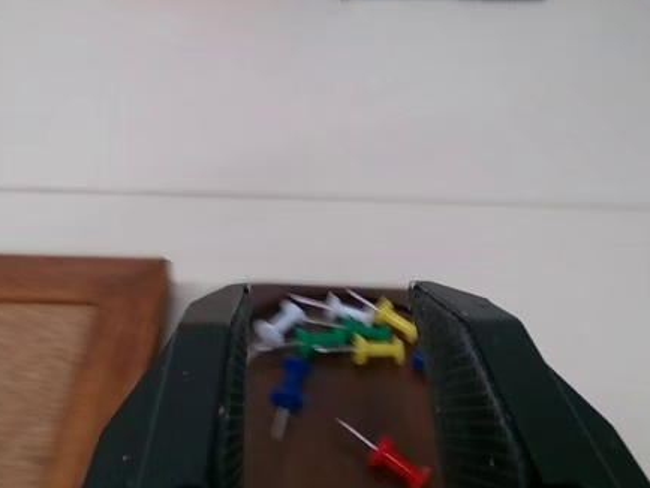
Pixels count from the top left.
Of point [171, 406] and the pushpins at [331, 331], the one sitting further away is the pushpins at [331, 331].
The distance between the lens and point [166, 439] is 6 centimetres.
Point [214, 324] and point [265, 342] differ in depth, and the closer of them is point [214, 324].
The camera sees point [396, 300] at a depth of 18 centimetres.
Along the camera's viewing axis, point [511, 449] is 6 centimetres out.
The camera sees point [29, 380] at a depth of 14 centimetres.
